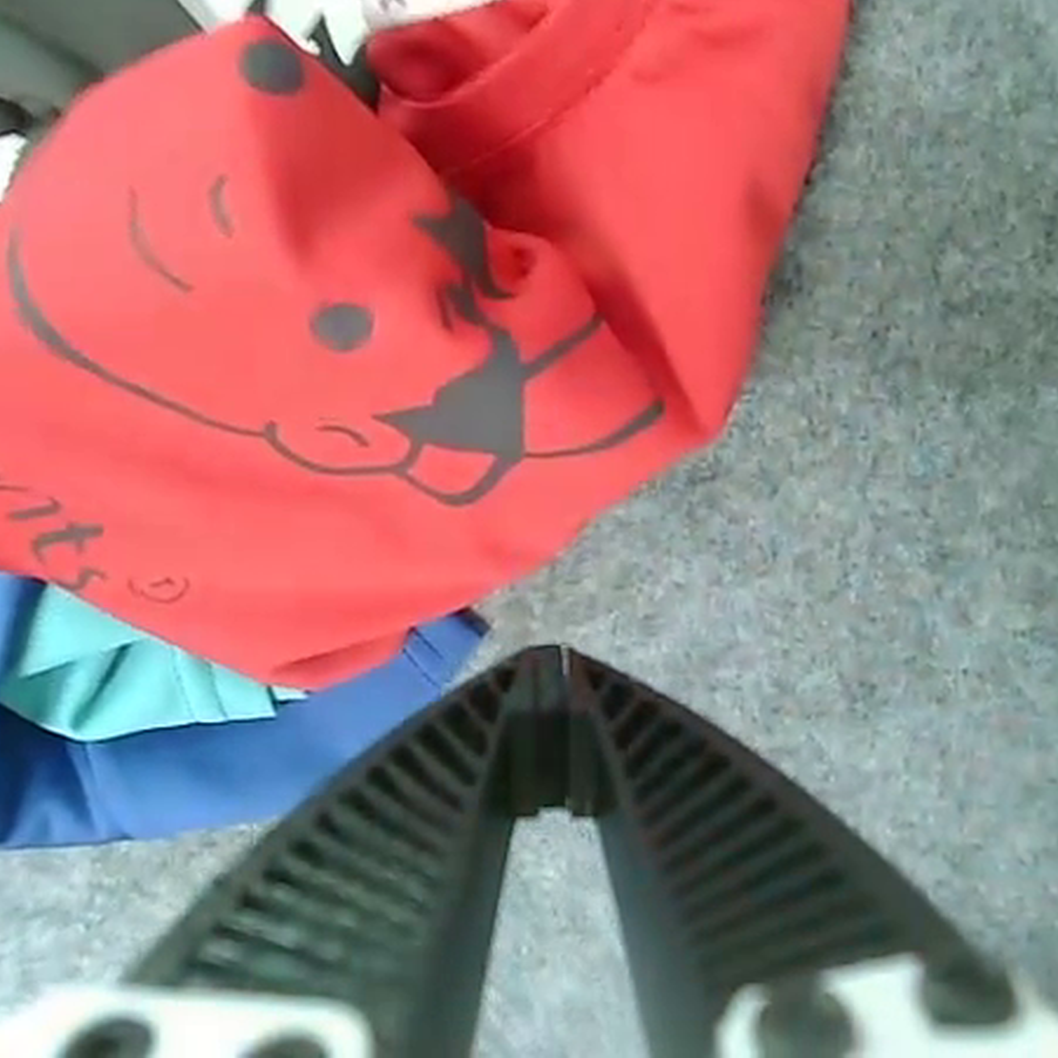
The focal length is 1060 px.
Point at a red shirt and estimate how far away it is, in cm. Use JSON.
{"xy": [287, 367], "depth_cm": 18.1}
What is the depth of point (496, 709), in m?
0.119
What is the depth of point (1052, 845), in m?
0.256
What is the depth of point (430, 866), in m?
0.092
